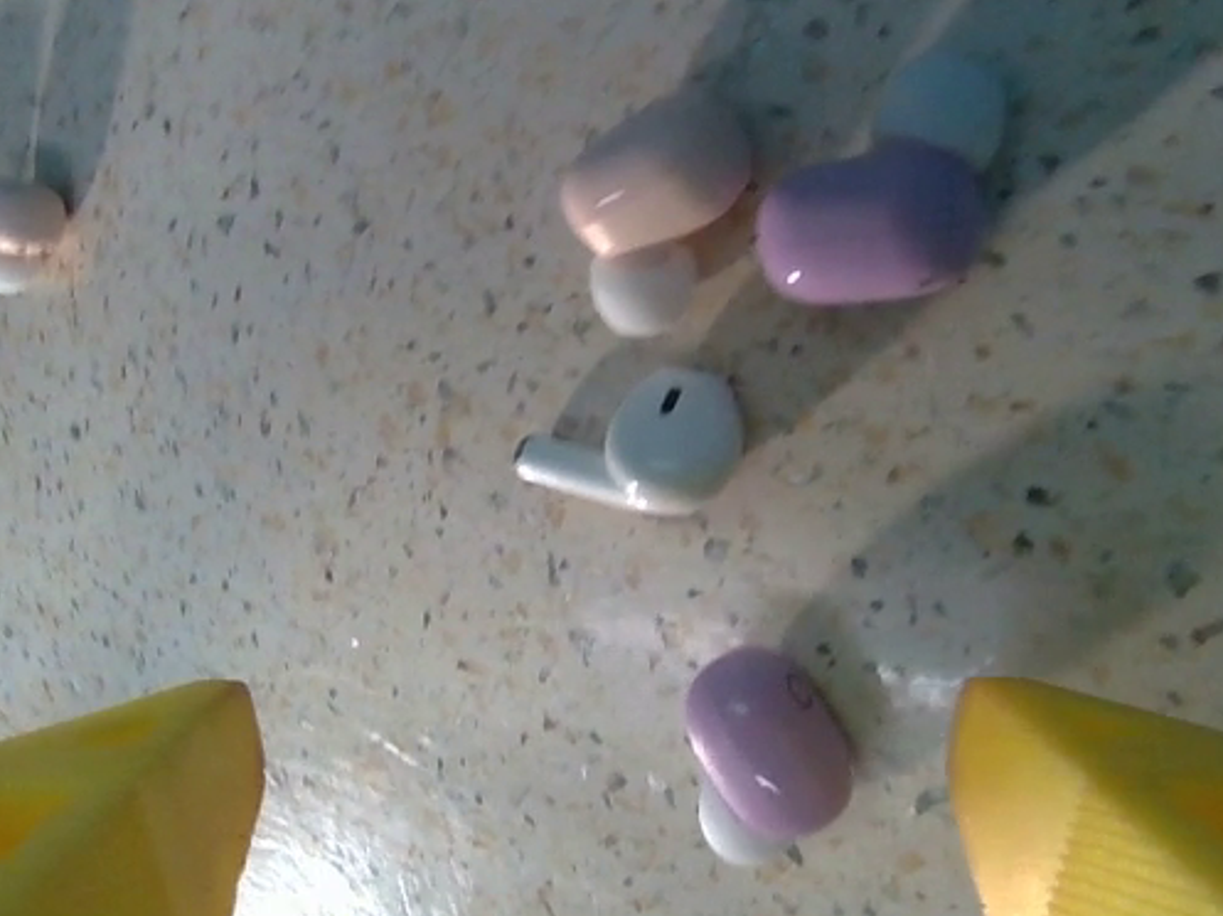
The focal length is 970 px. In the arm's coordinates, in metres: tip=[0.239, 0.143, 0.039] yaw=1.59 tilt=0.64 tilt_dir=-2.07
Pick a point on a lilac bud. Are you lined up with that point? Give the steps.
Lilac bud: at (771, 739)
Where the gripper would land if it went straight down: (736, 620)
Error right in the image ≈ 0.008 m
Error up in the image ≈ -0.010 m
Image right, in the arm's axes = (cos(yaw), sin(yaw)) = (cos(1.59), sin(1.59)) = (-0.019, 1.000)
Image up, in the arm's axes = (-sin(yaw), cos(yaw)) = (-1.000, -0.019)
Move = error right × image right + error up × image up = 0.008 × (-0.019, 1.000) + (-0.010) × (-1.000, -0.019) = (0.010, 0.008) m
Target = tip + move = (0.239, 0.143) + (0.010, 0.008) = (0.249, 0.151) m
Distance to move = √(0.010² + 0.008²) = 0.013 m
Lined up (within 0.02 m)? 0.013 < 0.02, so yes
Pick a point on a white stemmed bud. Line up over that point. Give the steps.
White stemmed bud: at (641, 449)
Where the gripper would land if it went straight down: (736, 620)
Error right in the image ≈ -0.007 m
Error up in the image ≈ 0.023 m
Image right, in the arm's axes = (cos(yaw), sin(yaw)) = (cos(1.59), sin(1.59)) = (-0.019, 1.000)
Image up, in the arm's axes = (-sin(yaw), cos(yaw)) = (-1.000, -0.019)
Move = error right × image right + error up × image up = -0.007 × (-0.019, 1.000) + 0.023 × (-1.000, -0.019) = (-0.023, -0.007) m
Target = tip + move = (0.239, 0.143) + (-0.023, -0.007) = (0.216, 0.136) m
Distance to move = √((-0.023)² + (-0.007)²) = 0.024 m
Lined up already (within 0.02 m)? 0.024 ≥ 0.02, so no
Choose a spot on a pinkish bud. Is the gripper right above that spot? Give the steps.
Pinkish bud: at (658, 173)
Where the gripper would land if it went straight down: (736, 620)
Error right in the image ≈ -0.003 m
Error up in the image ≈ 0.053 m
Image right, in the arm's axes = (cos(yaw), sin(yaw)) = (cos(1.59), sin(1.59)) = (-0.019, 1.000)
Image up, in the arm's axes = (-sin(yaw), cos(yaw)) = (-1.000, -0.019)
Move = error right × image right + error up × image up = -0.003 × (-0.019, 1.000) + 0.053 × (-1.000, -0.019) = (-0.053, -0.004) m
Target = tip + move = (0.239, 0.143) + (-0.053, -0.004) = (0.186, 0.139) m
Distance to move = √((-0.053)² + (-0.004)²) = 0.053 m
Lined up (within 0.02 m)? 0.053 ≥ 0.02, so no
